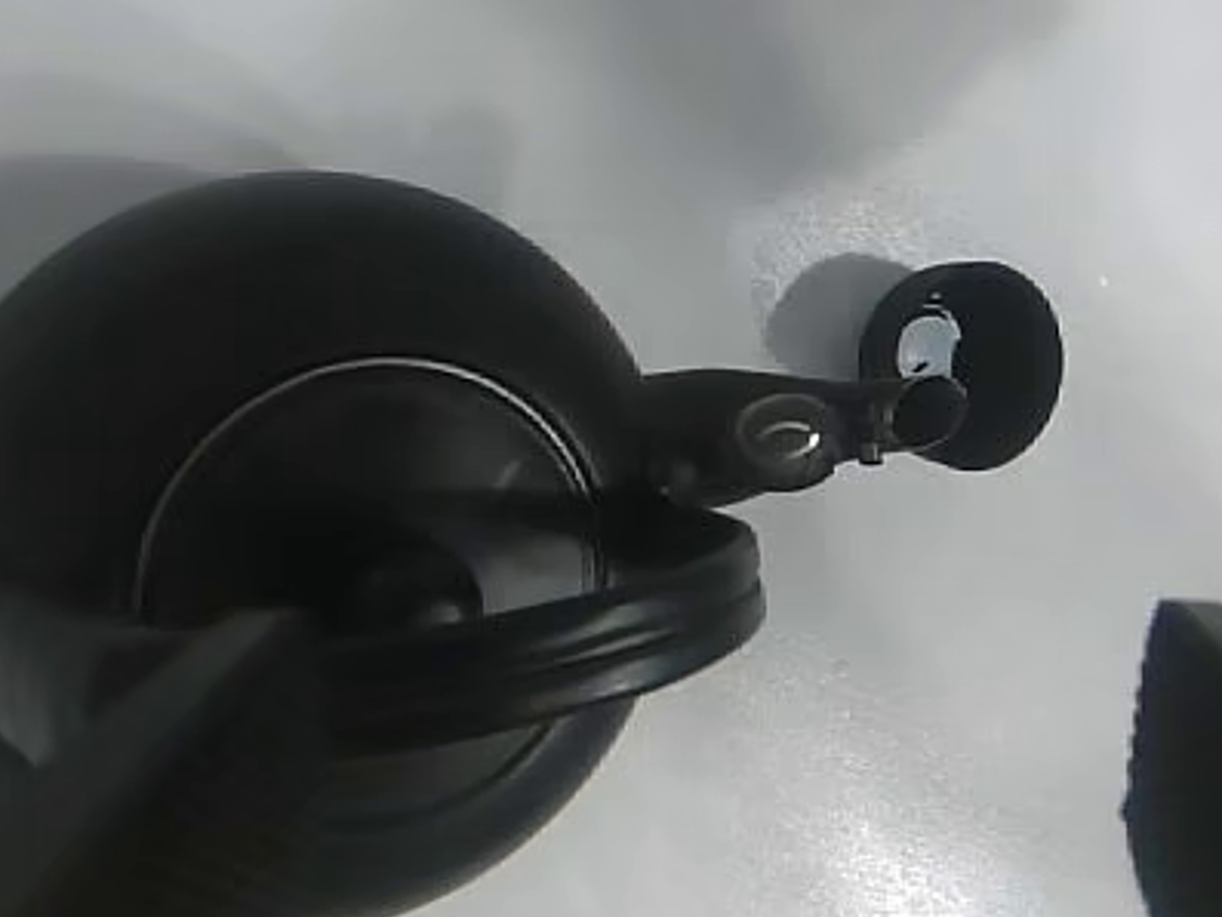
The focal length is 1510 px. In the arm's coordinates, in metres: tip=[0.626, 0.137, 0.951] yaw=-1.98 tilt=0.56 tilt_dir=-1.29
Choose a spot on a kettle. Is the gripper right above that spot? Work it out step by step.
Kettle: at (327, 398)
Spot straight below the gripper: (348, 509)
Offset right in the picture ≈ -0.003 m
Offset up in the picture ≈ 0.017 m
Picture right, in the arm's axes = (cos(yaw), sin(yaw)) = (cos(-1.98), sin(-1.98)) = (-0.398, -0.917)
Picture up, in the arm's axes = (-sin(yaw), cos(yaw)) = (0.917, -0.398)
Move = offset right · picture right + offset up · picture up = -0.003 · (-0.398, -0.917) + 0.017 · (0.917, -0.398) = (0.017, -0.004) m
New position = tip + move = (0.626, 0.137) + (0.017, -0.004) = (0.643, 0.133) m
Length of the move = √(0.017² + (-0.004)²) = 0.017 m
Lined up (within 0.02 m)? 0.017 < 0.02, so yes
